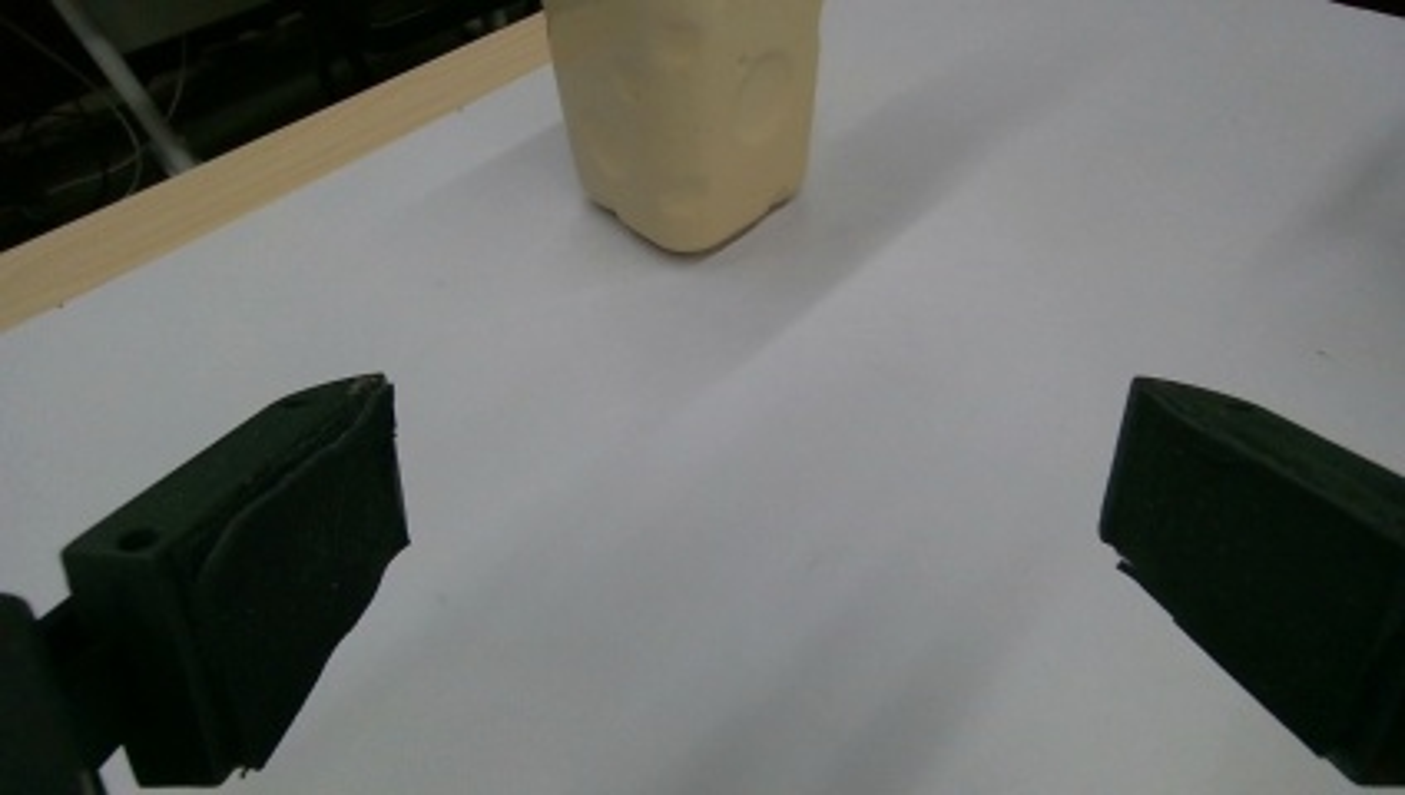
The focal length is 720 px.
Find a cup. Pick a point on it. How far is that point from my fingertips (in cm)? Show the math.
Where the fingertips would meet: pixel (767, 410), depth ≈ 11.2 cm
Cup: pixel (697, 114), depth ≈ 24.2 cm
Ahead = object depth − fingertip depth = 24.2 − 11.2 = 13.0 cm
Right of the fingertips ≈ -1.2 cm
Down from the fingertips ≈ -9.8 cm
Distance = √(ahead² + right² + down²) = √(13.0² + (-1.2)² + (-9.8)²) = 16.3 cm
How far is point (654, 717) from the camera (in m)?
0.19
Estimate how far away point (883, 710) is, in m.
0.19
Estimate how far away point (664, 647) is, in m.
0.20
